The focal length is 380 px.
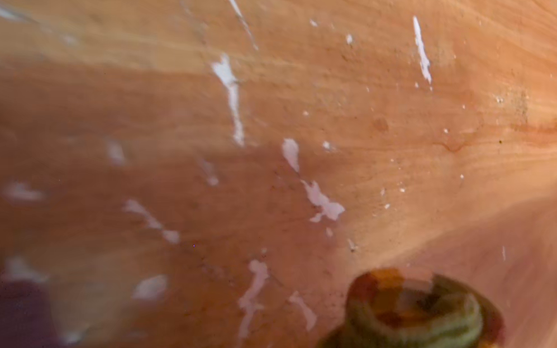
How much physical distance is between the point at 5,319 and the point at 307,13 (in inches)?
4.12

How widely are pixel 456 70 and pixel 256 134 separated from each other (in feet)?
0.426

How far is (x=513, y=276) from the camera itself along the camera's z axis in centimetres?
22.5

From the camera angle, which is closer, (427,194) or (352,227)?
(352,227)

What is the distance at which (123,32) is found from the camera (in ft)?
0.319

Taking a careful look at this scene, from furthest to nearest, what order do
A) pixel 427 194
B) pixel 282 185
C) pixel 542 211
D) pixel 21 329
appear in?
pixel 542 211 > pixel 427 194 > pixel 282 185 > pixel 21 329

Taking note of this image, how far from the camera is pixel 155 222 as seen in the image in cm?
9.8

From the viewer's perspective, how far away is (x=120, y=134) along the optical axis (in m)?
0.095

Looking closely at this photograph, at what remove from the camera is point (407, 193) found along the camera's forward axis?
15.7 cm

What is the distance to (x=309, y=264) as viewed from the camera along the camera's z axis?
0.404 ft

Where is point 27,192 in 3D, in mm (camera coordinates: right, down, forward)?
(-45, 4, 86)

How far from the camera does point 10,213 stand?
8.4cm

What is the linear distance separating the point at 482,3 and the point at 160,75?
0.657 ft

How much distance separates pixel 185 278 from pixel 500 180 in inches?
8.00

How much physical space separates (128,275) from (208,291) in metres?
0.019

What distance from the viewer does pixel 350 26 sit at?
0.459 feet

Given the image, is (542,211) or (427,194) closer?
(427,194)

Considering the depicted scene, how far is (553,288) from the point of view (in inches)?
11.00

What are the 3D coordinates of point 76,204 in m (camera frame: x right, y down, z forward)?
(-0.039, 0.006, 0.090)

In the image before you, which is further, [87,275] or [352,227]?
[352,227]

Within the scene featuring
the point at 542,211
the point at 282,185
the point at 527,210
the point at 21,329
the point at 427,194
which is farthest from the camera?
the point at 542,211

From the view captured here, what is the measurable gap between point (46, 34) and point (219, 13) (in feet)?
0.127

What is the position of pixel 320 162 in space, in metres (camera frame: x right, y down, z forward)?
(0.015, -0.004, 0.128)
